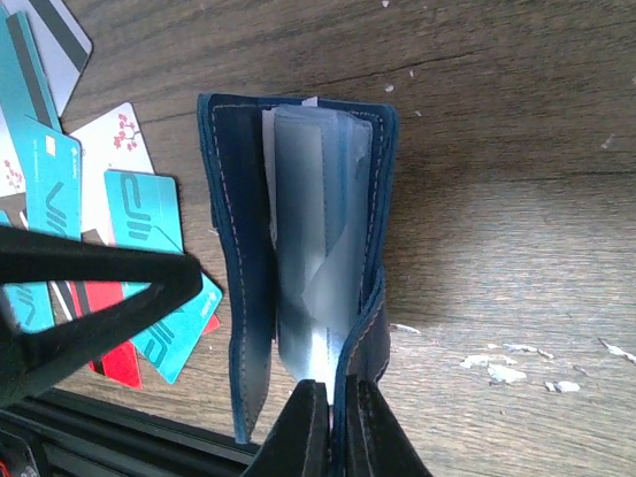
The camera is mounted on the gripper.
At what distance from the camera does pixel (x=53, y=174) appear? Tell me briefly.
I'd estimate 0.272 m.
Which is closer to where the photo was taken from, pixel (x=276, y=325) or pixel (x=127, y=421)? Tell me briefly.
Pixel (x=276, y=325) is the nearer one.
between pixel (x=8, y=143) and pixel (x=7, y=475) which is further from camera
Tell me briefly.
Pixel (x=7, y=475) is deeper.
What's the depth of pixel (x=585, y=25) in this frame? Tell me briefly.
Its depth is about 0.125 m.
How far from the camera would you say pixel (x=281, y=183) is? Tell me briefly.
Close to 0.127 m.
